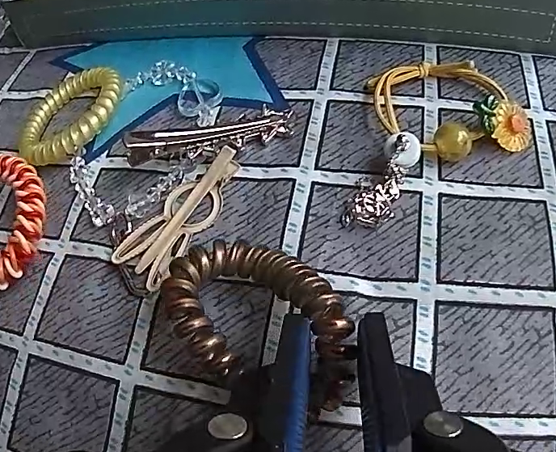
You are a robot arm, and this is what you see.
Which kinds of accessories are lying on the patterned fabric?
Coiled hair ties, hair clips, clear beaded strand, yellow cord band with charms

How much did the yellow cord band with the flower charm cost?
Can't tell from the photo.

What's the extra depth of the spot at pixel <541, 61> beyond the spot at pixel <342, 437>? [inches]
2.4 inches

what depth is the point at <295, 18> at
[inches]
8.0 inches

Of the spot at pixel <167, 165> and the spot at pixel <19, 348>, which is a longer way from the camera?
the spot at pixel <167, 165>

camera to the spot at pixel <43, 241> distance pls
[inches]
6.9 inches

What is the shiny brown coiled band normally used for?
It is normally used to tie back hair.

